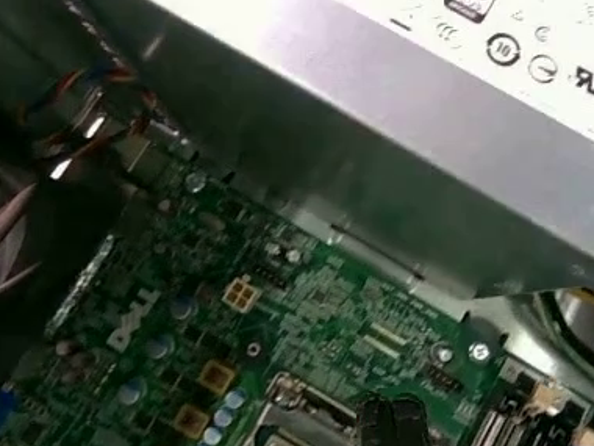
Does the spot at pixel <272, 133> sit beyond the 4.2 in mark from the camera? Yes or no?
Yes
Please report the distance between the lens and the spot at pixel <293, 424>.
Approx. 9.4 in
Range to the spot at pixel <25, 60>?
Approx. 7.0 in
Which is the closer of the two, the spot at pixel <64, 212> or the spot at pixel <369, 57>?
The spot at pixel <369, 57>
Is the spot at pixel <7, 49> further back in the scene than the spot at pixel <390, 7>? Yes or no?
Yes
If I drew a straight line from the spot at pixel <293, 424> to the spot at pixel <272, 133>, how long would it be?
Approx. 4.9 in
Kindly provide the distance between the spot at pixel <390, 7> and the spot at pixel <7, 49>.
Approx. 4.3 in
